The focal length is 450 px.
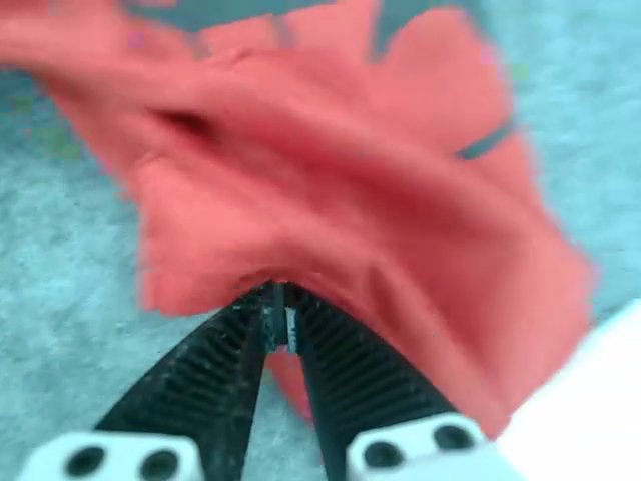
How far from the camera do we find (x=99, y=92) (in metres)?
0.111

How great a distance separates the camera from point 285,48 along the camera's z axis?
0.125 meters

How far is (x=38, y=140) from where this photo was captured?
0.374ft

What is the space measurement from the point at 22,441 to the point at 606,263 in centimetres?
22.4

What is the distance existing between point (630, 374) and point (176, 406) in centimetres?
20.7

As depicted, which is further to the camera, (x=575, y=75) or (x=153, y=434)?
(x=575, y=75)

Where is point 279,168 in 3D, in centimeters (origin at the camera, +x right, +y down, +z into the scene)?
(-1.0, -1.9, 12.9)

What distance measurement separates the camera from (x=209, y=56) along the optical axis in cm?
11.9

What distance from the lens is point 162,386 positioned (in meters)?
0.091

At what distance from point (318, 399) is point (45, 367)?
8.7cm

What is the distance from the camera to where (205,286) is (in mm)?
132

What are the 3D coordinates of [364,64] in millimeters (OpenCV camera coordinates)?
(14, -49, 131)

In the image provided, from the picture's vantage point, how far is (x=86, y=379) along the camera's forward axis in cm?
13.5

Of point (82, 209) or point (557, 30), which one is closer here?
point (82, 209)

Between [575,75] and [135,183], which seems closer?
[135,183]

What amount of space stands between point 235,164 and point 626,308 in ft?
0.606

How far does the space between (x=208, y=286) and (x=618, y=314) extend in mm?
179

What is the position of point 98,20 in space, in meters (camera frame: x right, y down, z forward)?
(-0.052, -0.051, 0.110)

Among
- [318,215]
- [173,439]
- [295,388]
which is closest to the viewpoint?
[173,439]

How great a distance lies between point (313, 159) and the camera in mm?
126

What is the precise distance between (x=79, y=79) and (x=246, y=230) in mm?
55

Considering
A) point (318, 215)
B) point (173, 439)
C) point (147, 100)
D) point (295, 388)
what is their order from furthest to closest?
point (295, 388) → point (318, 215) → point (147, 100) → point (173, 439)

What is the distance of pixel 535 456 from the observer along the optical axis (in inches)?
7.76
